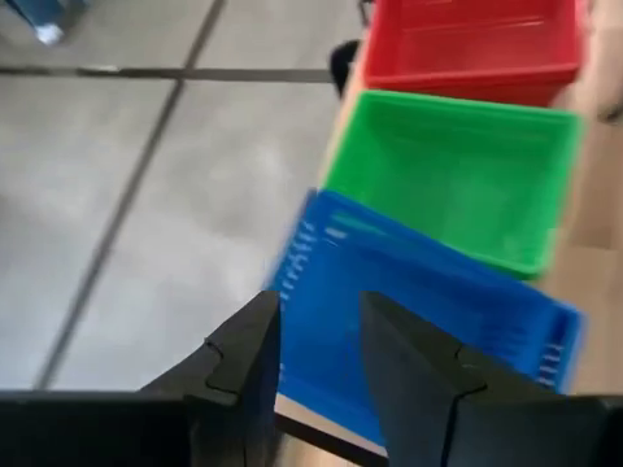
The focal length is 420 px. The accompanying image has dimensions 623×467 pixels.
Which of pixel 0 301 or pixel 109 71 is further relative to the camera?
pixel 109 71

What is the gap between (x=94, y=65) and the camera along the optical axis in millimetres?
2364

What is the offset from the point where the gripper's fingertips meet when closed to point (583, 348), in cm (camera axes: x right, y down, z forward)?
(25.3, 8.9, 29.9)

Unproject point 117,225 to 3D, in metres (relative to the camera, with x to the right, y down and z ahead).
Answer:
(-0.873, -0.038, 1.838)

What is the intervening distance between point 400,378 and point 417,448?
0.012 m

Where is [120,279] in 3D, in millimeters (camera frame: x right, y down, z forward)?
(-805, 193, 1715)

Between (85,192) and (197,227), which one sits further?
(85,192)

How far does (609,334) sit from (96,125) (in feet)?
7.681

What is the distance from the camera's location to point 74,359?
5.358 feet

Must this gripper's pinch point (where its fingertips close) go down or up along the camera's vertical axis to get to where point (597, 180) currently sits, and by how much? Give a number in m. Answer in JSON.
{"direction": "up", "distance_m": 0.076}

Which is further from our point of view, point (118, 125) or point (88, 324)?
point (118, 125)

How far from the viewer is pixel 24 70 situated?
258.3cm

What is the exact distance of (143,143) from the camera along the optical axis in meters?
1.986

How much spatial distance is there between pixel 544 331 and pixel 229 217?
4.907ft

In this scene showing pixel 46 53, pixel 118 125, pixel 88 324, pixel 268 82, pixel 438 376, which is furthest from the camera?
pixel 46 53

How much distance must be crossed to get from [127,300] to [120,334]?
0.136 meters

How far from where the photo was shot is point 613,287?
42.1cm

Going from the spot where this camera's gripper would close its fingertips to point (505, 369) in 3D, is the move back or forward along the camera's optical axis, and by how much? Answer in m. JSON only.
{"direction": "back", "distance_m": 0.043}

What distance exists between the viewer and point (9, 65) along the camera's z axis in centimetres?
265.8

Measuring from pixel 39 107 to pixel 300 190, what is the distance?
1837 mm

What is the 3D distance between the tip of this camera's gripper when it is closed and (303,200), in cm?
148.7

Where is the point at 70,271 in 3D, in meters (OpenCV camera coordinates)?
(-1.083, 0.172, 1.819)

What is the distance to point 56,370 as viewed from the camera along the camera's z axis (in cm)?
164.3

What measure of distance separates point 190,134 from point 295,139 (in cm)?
53.9

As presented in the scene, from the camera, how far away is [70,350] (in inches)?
65.32

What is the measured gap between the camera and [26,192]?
6.945ft

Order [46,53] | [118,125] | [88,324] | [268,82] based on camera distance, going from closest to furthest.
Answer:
[88,324] < [268,82] < [118,125] < [46,53]
